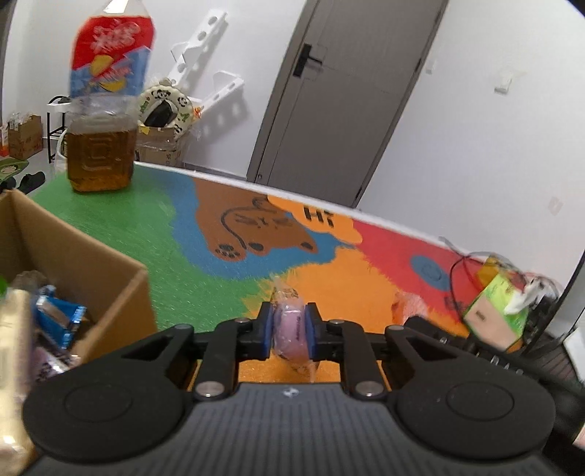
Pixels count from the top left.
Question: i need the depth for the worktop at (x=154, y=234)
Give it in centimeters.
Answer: 28.8 centimeters

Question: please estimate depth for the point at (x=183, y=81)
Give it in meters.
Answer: 1.355 meters

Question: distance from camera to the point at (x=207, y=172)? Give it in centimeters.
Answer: 181.4 centimeters

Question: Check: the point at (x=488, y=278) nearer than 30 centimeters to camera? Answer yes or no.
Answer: no

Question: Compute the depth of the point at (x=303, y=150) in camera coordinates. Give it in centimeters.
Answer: 180.3 centimeters

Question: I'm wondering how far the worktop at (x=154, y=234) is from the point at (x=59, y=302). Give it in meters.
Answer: 0.154 meters

